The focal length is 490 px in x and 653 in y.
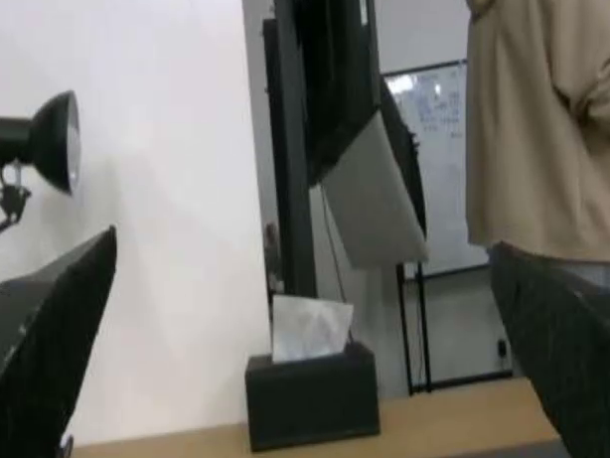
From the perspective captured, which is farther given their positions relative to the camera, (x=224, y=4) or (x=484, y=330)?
(x=484, y=330)

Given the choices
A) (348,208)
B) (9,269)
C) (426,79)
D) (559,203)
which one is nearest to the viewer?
(9,269)

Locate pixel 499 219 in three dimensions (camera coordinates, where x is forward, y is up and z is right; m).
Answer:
(1.396, 0.020, 0.538)

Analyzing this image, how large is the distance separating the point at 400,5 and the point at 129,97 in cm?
270.3

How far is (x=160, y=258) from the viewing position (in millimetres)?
879

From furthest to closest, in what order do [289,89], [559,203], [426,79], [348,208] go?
1. [426,79]
2. [348,208]
3. [559,203]
4. [289,89]

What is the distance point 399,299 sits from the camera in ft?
9.653

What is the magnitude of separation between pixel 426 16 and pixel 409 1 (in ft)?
0.431

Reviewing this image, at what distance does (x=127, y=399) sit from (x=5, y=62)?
0.532 metres

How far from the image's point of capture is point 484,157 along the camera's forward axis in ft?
4.849

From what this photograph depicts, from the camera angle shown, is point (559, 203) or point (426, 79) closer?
point (559, 203)

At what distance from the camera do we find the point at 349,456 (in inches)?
26.22

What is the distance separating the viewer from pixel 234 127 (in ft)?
2.957

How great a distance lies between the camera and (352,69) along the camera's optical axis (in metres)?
0.892

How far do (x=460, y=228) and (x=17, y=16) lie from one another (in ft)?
8.399

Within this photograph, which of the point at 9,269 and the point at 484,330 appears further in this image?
the point at 484,330

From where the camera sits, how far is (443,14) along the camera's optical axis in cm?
325.3

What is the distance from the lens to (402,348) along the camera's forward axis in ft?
10.350

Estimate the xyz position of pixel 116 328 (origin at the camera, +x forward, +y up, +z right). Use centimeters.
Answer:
(86.6, -13.8, -35.0)

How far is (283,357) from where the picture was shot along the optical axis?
777mm

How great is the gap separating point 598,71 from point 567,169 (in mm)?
185

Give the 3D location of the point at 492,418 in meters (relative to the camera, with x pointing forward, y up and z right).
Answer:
(0.739, -0.214, 0.279)

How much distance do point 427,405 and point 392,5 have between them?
109.48 inches
